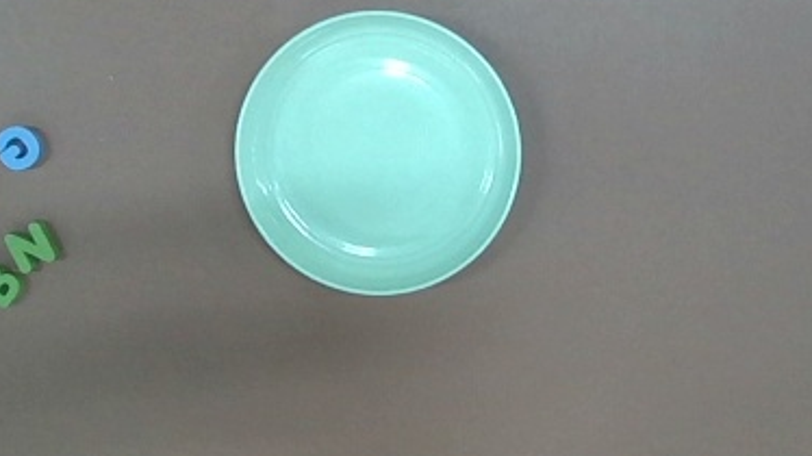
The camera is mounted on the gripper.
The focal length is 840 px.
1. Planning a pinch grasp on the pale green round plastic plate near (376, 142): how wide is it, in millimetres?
About 197 millimetres.
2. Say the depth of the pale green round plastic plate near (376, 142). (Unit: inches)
About 23.8 inches.
